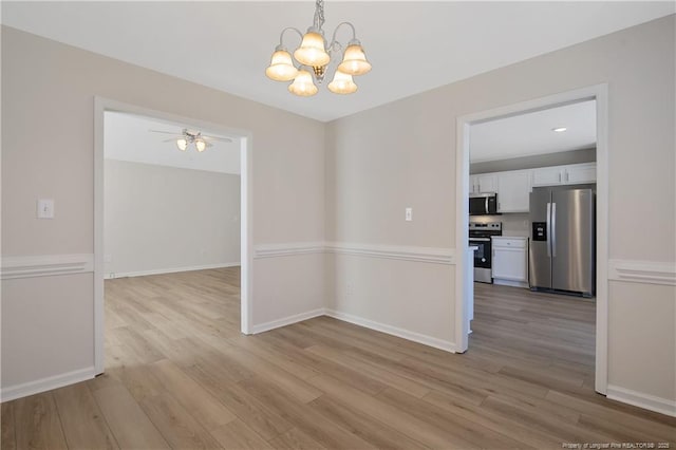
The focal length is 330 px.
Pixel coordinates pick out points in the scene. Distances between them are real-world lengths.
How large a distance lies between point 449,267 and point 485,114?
53.1 inches

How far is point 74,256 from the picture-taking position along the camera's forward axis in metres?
2.34

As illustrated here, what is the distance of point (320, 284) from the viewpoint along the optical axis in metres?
4.07

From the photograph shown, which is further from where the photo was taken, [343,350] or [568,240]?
[568,240]

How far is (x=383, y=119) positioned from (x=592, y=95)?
1.77 metres

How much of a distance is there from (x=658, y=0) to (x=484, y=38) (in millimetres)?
896

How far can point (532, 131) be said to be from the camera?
465 centimetres

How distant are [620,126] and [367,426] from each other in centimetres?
246

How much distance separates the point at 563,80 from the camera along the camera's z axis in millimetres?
2352

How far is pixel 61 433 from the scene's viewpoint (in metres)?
1.78

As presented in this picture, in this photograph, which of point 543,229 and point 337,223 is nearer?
point 337,223

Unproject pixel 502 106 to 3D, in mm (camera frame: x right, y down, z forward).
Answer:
(1329, -962, 2650)

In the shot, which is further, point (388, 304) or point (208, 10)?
point (388, 304)

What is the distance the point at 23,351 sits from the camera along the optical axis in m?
2.15

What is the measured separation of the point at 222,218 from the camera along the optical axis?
8508 mm

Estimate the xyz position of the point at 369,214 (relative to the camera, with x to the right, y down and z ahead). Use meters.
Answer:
(0.35, -0.11, 3.64)

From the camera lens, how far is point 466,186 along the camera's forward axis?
2.91 meters

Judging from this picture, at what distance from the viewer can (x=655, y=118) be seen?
6.59 feet

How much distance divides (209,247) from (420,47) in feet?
23.9

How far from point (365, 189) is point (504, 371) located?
2137 millimetres

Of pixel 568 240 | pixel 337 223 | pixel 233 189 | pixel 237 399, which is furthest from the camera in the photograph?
pixel 233 189

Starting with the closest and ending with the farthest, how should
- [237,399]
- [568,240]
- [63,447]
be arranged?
1. [63,447]
2. [237,399]
3. [568,240]

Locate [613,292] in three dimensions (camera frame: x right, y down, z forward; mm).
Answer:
(1815, 442, 2160)
